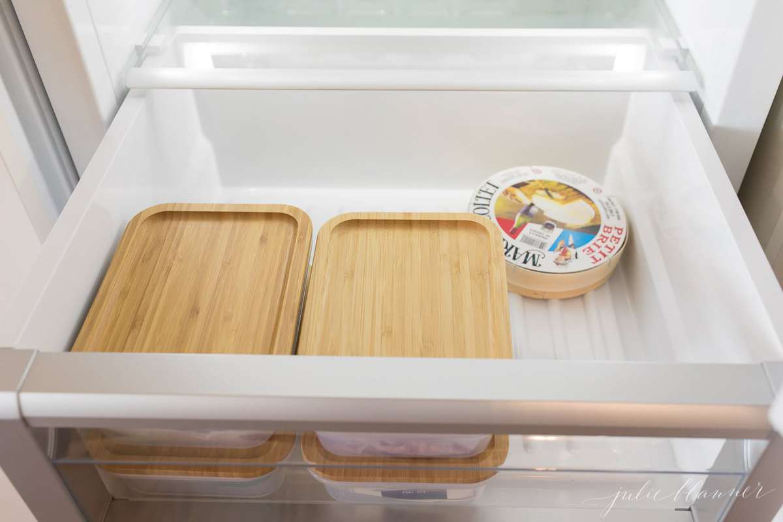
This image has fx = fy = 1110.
The round cheese box measures 0.131 meters across.
From the blue label on container @ column 415, row 494 to the round cheese box @ column 552, row 230 it is 0.279 meters.
Tip to tip, the blue label on container @ column 415, row 494 measures about 0.045 meters.
